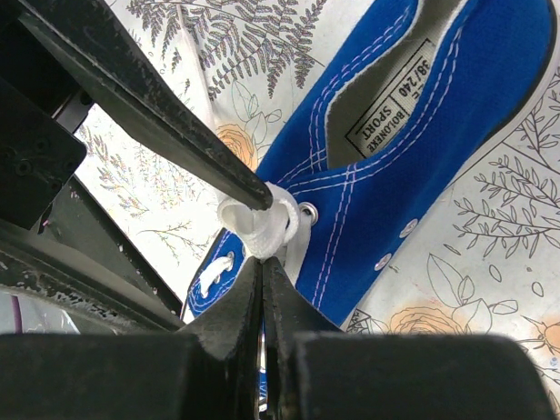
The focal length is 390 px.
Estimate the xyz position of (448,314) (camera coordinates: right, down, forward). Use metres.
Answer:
(0.076, 0.047, 0.178)

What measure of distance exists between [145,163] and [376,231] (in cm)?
20.0

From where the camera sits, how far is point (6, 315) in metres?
0.48

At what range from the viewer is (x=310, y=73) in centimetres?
20.0

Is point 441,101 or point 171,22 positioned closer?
point 441,101

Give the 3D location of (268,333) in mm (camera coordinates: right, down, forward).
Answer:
(-2, 24, 78)

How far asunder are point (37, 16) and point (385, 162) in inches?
4.04

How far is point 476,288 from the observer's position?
0.559ft

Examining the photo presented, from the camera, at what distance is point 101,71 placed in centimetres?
9.9

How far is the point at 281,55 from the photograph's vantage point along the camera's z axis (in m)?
0.21

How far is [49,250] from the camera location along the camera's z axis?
0.10 metres

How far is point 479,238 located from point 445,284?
25 mm

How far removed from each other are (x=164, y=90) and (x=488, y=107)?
3.65 inches

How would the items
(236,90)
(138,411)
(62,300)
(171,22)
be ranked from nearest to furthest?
(138,411), (62,300), (236,90), (171,22)

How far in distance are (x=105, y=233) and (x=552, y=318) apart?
0.30 metres

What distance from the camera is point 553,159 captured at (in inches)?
5.88

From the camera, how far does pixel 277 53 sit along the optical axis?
20.9 cm

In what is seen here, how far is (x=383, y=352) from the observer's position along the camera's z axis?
3.3 centimetres

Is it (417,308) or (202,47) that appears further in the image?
(202,47)

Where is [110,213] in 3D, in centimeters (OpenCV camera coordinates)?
(-14.0, 0.3, 31.7)

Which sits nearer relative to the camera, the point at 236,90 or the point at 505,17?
the point at 505,17

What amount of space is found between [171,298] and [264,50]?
0.607 feet

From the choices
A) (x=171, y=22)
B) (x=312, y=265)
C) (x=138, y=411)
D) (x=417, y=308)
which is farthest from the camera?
(x=171, y=22)
